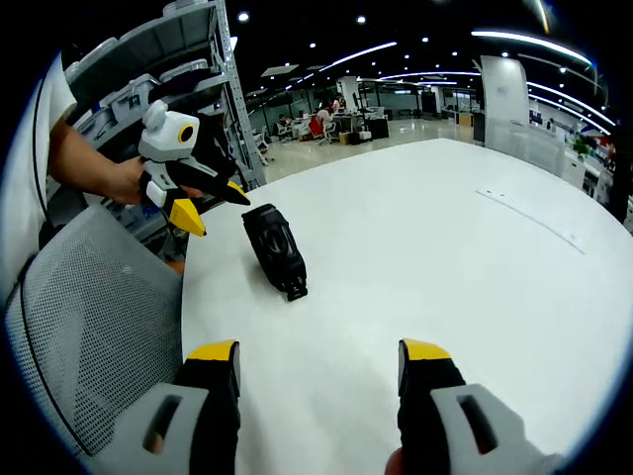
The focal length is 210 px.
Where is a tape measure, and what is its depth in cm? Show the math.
Location: (276, 248)
Edges: (258, 206), (296, 298)
Size in pixels = √((296 - 258)² + (298 - 206)²) = 100 px
Real size ≈ 10.9 cm
Depth = focal length × real size / size in pixels = 210 × 10.9 / 100 = 22.9 cm
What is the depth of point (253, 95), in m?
4.602
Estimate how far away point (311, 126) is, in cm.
466.6
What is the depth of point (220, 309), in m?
0.228
